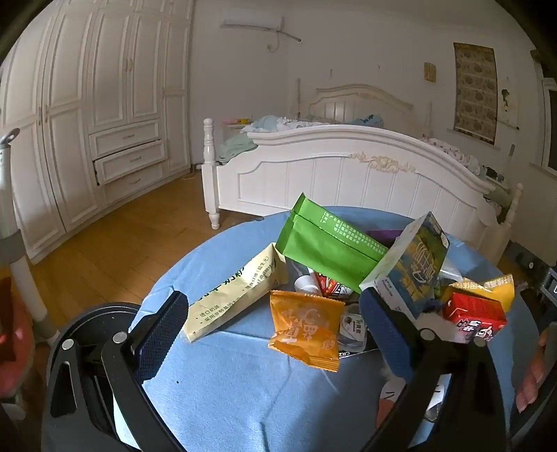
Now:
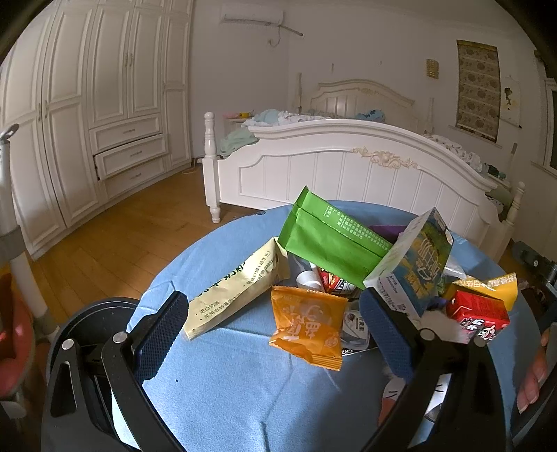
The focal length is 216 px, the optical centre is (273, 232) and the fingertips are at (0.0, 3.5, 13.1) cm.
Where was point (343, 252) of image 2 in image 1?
[340, 257]
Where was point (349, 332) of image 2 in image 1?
[346, 335]
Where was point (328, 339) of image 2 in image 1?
[326, 342]
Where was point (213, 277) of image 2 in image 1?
[213, 281]
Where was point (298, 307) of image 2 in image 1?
[297, 311]
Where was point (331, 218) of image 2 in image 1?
[328, 223]
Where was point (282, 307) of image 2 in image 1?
[281, 310]
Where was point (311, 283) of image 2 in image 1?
[309, 287]
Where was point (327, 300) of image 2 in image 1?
[325, 304]
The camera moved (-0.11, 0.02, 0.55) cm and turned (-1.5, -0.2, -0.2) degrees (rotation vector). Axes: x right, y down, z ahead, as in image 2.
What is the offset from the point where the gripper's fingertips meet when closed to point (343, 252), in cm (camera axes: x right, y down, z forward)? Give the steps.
Same point in image 1: (340, 257)
Lens distortion: small
Corrected for the turn = (340, 257) rotated by (1.5, 0.2, 0.2) degrees = (341, 252)
Parallax in x = 341 - 343 = -2 px, too small to triangulate
Estimated depth ~ 17.8 cm
Right of the camera ~ 6.1 cm
Down from the camera ~ 1.8 cm
Offset = (right, down, depth) - fingertips = (6.1, 1.8, 17.8) - (0.0, 3.5, 13.1) = (6.1, -1.7, 4.7) cm
Between the fingers? no
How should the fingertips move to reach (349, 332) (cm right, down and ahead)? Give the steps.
Same point in image 1: (346, 335)
Lens distortion: too large to triangulate
Estimated depth ~ 16.0 cm
Right of the camera ~ 6.5 cm
Down from the camera ~ 8.5 cm
Offset = (right, down, depth) - fingertips = (6.5, 8.5, 16.0) - (0.0, 3.5, 13.1) = (6.5, 5.0, 2.9) cm
Between the fingers? no
